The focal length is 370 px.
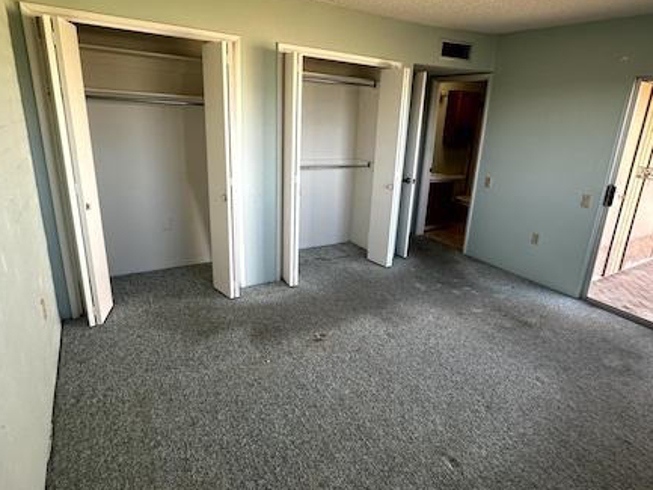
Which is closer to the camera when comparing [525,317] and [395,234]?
[525,317]

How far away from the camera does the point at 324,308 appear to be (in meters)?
3.33

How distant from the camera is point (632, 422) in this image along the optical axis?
84.6 inches

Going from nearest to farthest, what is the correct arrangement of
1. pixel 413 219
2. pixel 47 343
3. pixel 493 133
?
pixel 47 343
pixel 493 133
pixel 413 219

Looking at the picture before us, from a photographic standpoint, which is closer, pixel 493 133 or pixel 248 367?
pixel 248 367

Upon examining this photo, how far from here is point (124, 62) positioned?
321 cm

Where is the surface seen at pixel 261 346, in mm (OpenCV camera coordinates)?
(-453, 721, 2751)

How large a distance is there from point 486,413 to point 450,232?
3.84 m

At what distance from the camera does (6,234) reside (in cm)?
164

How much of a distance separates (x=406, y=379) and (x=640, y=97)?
3.24 meters

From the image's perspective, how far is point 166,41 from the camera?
3.36 metres

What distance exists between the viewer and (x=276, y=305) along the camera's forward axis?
3351 mm

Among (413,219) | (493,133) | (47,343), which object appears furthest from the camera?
(413,219)

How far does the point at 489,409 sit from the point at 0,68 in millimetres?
3248

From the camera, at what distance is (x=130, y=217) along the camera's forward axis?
362cm

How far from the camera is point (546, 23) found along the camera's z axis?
3381 millimetres

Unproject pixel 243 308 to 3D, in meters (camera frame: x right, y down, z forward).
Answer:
(-0.69, 0.53, 3.27)

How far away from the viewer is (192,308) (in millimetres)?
3210

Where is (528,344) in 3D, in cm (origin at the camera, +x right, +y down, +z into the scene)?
(159, 77, 287)

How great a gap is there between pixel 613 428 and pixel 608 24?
3.28 meters

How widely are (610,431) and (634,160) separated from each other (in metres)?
2.87

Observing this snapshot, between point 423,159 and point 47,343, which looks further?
point 423,159

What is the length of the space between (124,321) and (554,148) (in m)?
4.22
